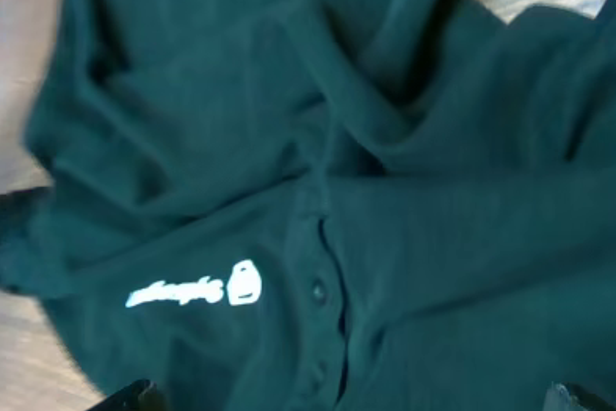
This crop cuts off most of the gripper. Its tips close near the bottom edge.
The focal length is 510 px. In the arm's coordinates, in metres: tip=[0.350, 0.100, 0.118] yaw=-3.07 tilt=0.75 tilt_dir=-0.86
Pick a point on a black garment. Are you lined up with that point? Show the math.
Black garment: at (533, 203)
Spot straight below the gripper: (469, 366)
Offset right in the picture: about 0.022 m
Offset up in the picture: about 0.050 m
Picture right, in the arm's axes = (cos(yaw), sin(yaw)) = (cos(-3.07), sin(-3.07)) = (-0.997, -0.072)
Picture up, in the arm's axes = (-sin(yaw), cos(yaw)) = (0.072, -0.997)
Move = offset right * picture right + offset up * picture up = 0.022 * (-0.997, -0.072) + 0.050 * (0.072, -0.997) = (-0.018, -0.051) m
New position = tip + move = (0.350, 0.100) + (-0.018, -0.051) = (0.332, 0.049) m
Distance to move = sqrt((-0.018)^2 + (-0.051)^2) = 0.054 m
Lined up (within 0.02 m)? 0.054 >= 0.02, so no
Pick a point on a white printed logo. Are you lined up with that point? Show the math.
White printed logo: at (206, 289)
Spot straight below the gripper: (469, 366)
Offset right in the picture: about -0.155 m
Offset up in the picture: about 0.025 m
Picture right, in the arm's axes = (cos(yaw), sin(yaw)) = (cos(-3.07), sin(-3.07)) = (-0.997, -0.072)
Picture up, in the arm's axes = (-sin(yaw), cos(yaw)) = (0.072, -0.997)
Move = offset right * picture right + offset up * picture up = -0.155 * (-0.997, -0.072) + 0.025 * (0.072, -0.997) = (0.156, -0.014) m
New position = tip + move = (0.350, 0.100) + (0.156, -0.014) = (0.506, 0.086) m
Distance to move = sqrt(0.156^2 + (-0.014)^2) = 0.157 m
Lined up (within 0.02 m)? 0.157 >= 0.02, so no
